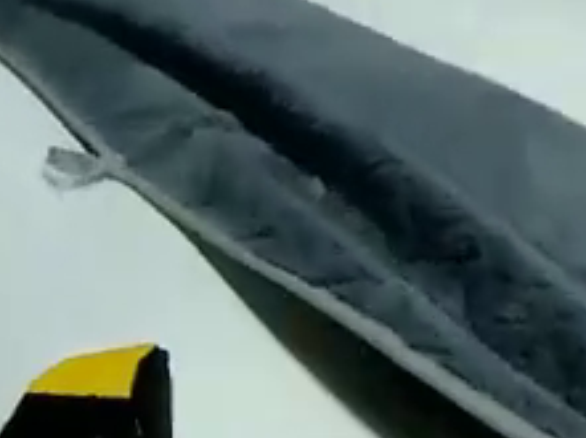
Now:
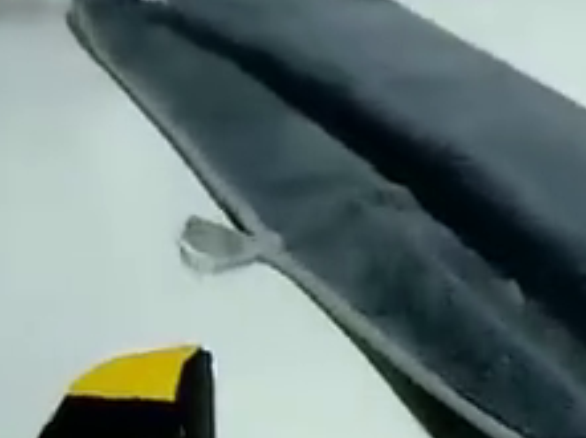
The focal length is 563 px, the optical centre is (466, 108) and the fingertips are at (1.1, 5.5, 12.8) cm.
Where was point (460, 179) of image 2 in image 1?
[279, 103]
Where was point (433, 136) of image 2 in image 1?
[255, 69]
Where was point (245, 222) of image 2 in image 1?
[97, 148]
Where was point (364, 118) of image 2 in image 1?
[197, 58]
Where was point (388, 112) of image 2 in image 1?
[218, 52]
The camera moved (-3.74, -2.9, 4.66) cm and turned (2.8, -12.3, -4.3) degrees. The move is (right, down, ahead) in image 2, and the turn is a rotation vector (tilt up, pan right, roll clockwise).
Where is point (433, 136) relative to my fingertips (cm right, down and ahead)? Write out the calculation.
Match in image 1: (255, 69)
Lens distortion: too large to triangulate
Depth by eye ≈ 31.6 cm
Right of the camera = (x - centre x) * depth / focal length = (433 - 466) * 31.6 / 563 = -1.9 cm
Down from the camera = (y - centre y) * depth / focal length = (136 - 108) * 31.6 / 563 = 1.6 cm
Offset = (right, down, depth) - fingertips = (-1.9, 1.6, 31.6) - (1.1, 5.5, 12.8) = (-3.0, -3.9, 18.8) cm
Between the fingers? no
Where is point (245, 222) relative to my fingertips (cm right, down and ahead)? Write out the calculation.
Match in image 1: (97, 148)
Lens distortion: too large to triangulate
Depth by eye ≈ 23.3 cm
Right of the camera ≈ -9.8 cm
Down from the camera ≈ 5.1 cm
Offset = (right, down, depth) - fingertips = (-9.8, 5.1, 23.3) - (1.1, 5.5, 12.8) = (-10.9, -0.4, 10.5) cm
Between the fingers? no
